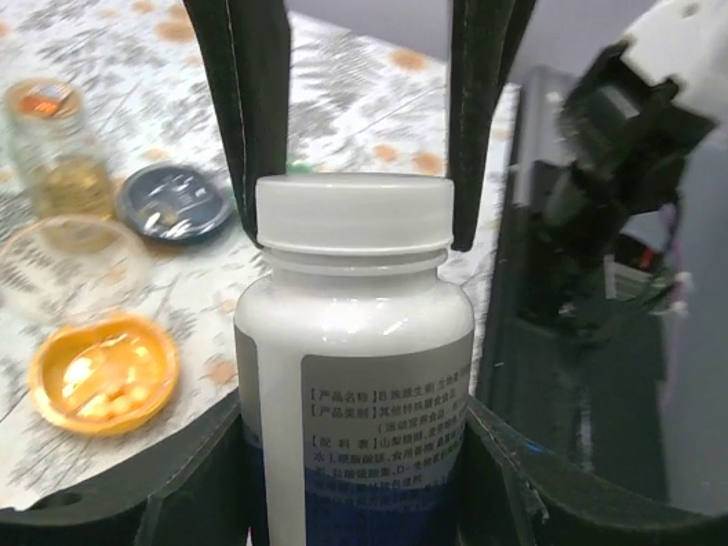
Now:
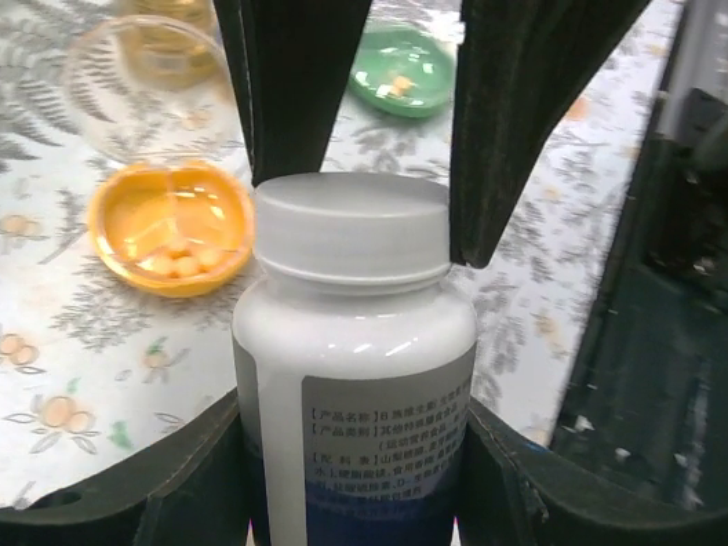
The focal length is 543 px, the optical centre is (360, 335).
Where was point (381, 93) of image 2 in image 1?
hidden
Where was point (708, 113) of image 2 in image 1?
[550, 179]
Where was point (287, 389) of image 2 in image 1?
moved
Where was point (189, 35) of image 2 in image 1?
[96, 208]
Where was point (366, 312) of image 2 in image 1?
moved
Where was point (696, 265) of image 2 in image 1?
[561, 310]
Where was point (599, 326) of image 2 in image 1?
[489, 380]
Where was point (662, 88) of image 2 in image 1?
[512, 164]
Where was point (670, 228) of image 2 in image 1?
[535, 282]
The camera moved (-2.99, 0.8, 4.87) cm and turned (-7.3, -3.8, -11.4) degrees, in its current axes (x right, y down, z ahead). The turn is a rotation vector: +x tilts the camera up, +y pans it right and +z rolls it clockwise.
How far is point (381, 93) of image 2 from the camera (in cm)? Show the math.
In image 1: hidden, so can't triangulate
Depth ≈ 32.5 cm
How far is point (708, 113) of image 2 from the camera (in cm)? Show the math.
In image 1: (550, 179)
Lens distortion: small
Corrected for the turn = (550, 179) rotated by (7.3, 3.8, 11.4) degrees = (637, 144)
Disparity in x = 637 - 708 = -71 px
Pixels from centre = 637 - 360 = 277 px
Depth = (focal length · move right - pixels from centre · move ahead) / disparity = (543 · (-2.99) - 277 · 4.87) / (-71) = (-1623.57 - 1348.99) / (-71) = -2972.56 / (-71) = 41.9 cm
